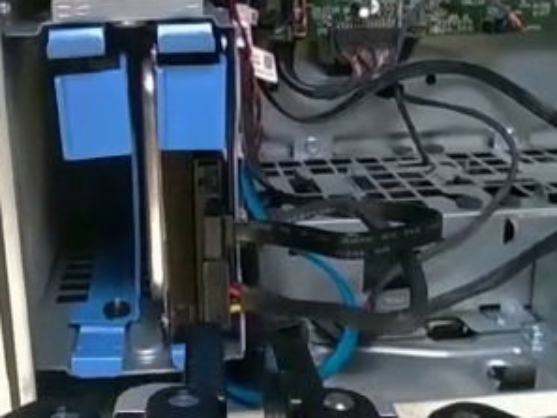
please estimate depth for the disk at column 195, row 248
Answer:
It's roughly 0.243 m from the lens.
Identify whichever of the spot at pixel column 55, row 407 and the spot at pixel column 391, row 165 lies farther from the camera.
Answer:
The spot at pixel column 391, row 165 is deeper.
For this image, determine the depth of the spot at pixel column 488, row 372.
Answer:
Maybe 0.288 m.
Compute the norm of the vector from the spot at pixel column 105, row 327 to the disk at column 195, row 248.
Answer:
It's about 0.049 m.
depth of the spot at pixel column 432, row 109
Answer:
Its depth is about 0.395 m.
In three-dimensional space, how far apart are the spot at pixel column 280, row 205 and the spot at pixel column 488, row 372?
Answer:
~0.103 m
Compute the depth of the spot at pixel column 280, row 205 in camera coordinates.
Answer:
It's about 0.325 m away.
